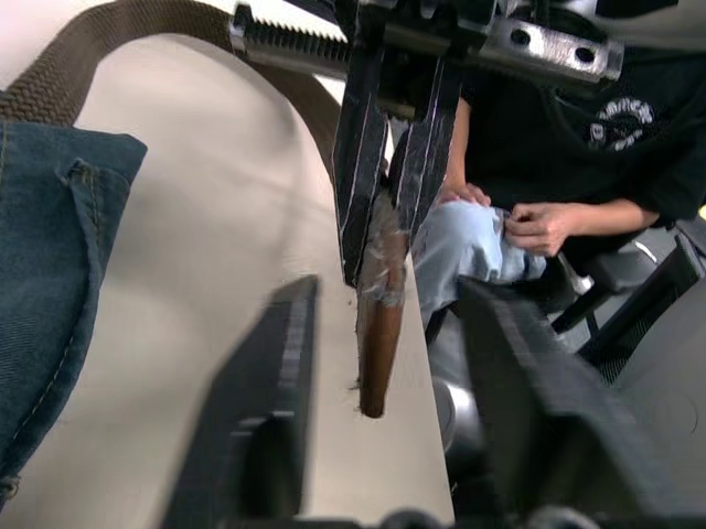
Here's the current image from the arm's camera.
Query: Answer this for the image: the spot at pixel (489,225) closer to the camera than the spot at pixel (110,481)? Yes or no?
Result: no
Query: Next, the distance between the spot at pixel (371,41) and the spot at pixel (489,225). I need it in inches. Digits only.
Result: 30.9
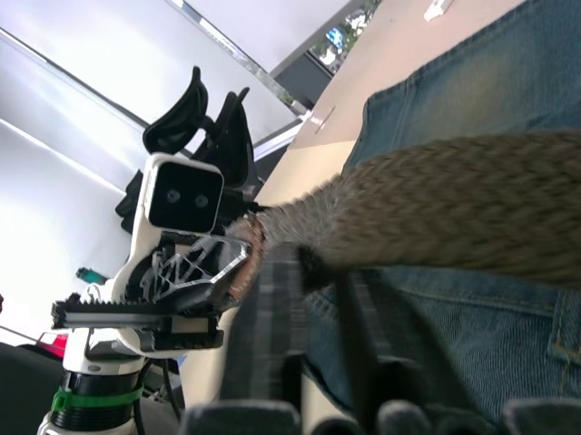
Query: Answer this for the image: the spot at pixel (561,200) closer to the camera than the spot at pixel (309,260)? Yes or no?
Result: yes
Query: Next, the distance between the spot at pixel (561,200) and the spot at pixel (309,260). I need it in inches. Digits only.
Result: 2.1
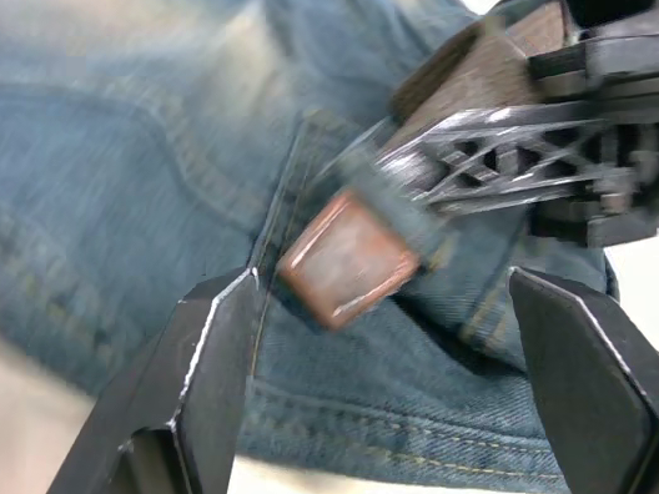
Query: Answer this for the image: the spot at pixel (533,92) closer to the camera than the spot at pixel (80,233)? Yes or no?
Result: no
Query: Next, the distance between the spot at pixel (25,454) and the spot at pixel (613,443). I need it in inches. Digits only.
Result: 3.8
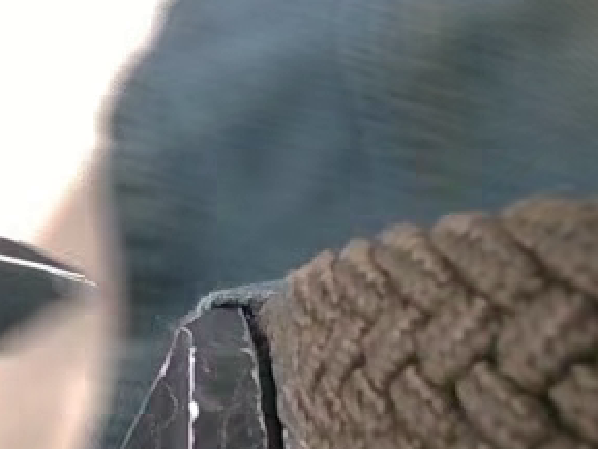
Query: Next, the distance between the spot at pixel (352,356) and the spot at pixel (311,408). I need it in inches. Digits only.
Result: 0.2
